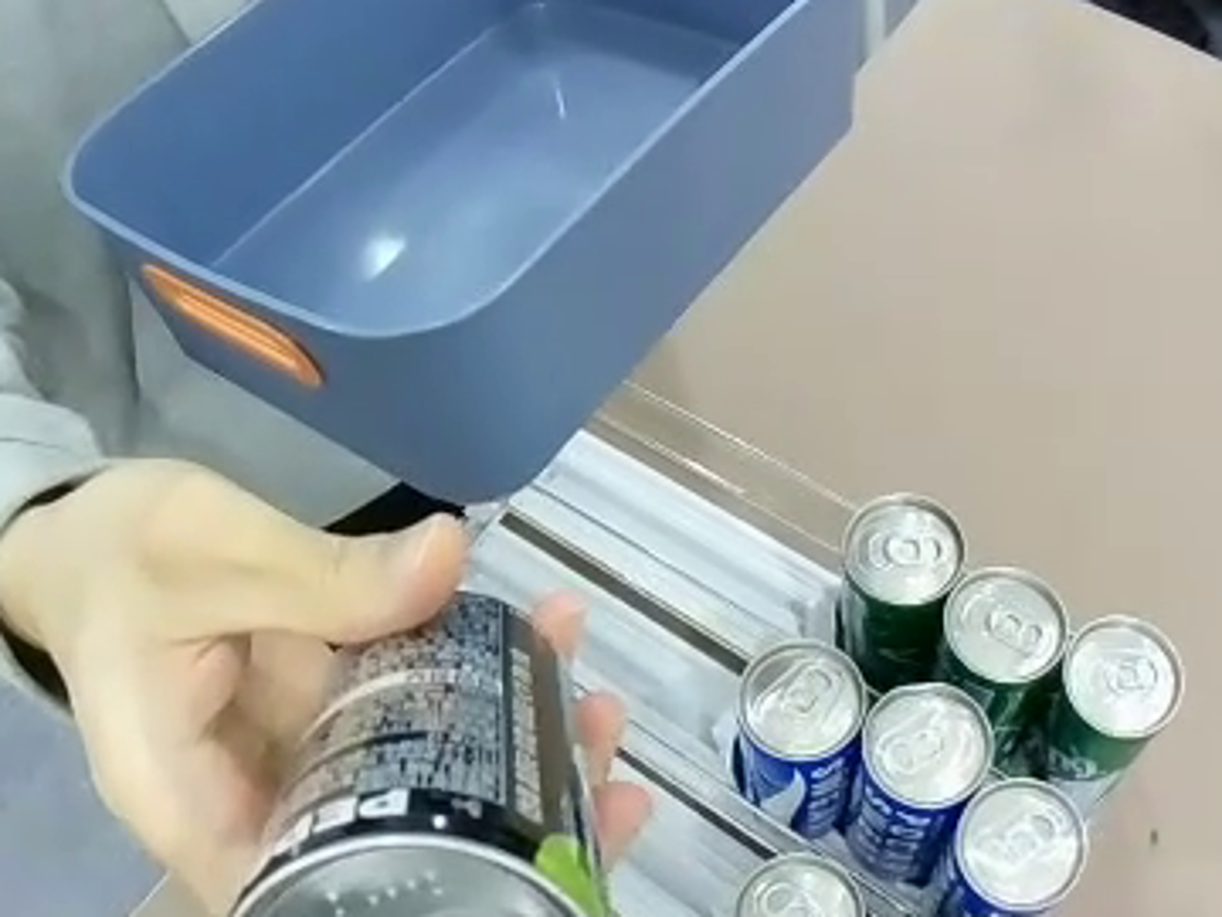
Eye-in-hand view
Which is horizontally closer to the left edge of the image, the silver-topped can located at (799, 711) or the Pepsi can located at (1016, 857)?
The silver-topped can
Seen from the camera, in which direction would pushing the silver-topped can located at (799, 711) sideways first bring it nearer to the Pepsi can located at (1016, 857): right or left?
Right
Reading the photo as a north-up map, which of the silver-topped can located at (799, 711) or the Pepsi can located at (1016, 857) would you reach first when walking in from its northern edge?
The silver-topped can
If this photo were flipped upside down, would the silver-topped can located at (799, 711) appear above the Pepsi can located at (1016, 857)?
No
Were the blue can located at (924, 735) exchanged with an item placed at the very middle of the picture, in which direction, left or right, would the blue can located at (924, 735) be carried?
Left
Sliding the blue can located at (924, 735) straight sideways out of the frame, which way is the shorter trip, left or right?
Right
